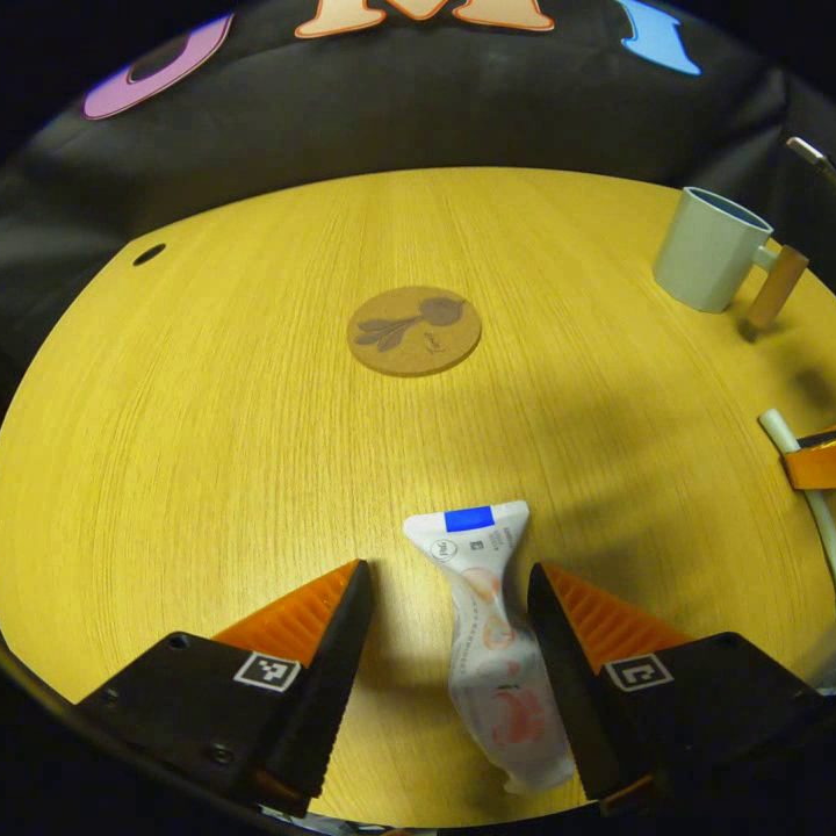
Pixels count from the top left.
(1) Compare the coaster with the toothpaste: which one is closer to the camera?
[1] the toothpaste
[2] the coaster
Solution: 1
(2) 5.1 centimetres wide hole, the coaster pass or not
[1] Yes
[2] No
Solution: 2
